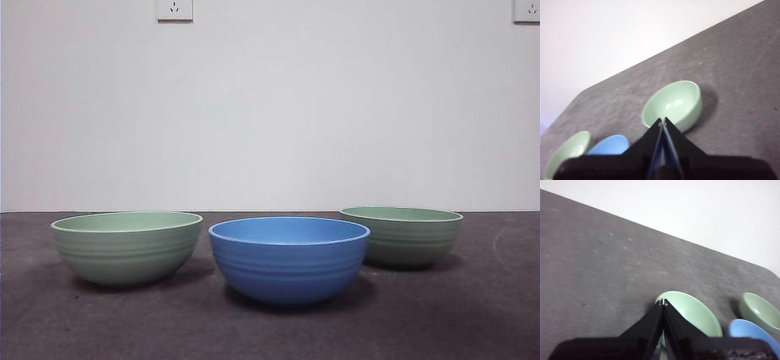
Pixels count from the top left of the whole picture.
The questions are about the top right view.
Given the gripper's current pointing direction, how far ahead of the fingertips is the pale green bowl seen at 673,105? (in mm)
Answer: I'd say 253mm.
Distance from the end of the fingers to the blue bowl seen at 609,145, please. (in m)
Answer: Something like 0.288m.
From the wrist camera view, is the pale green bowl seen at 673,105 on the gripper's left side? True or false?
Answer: False
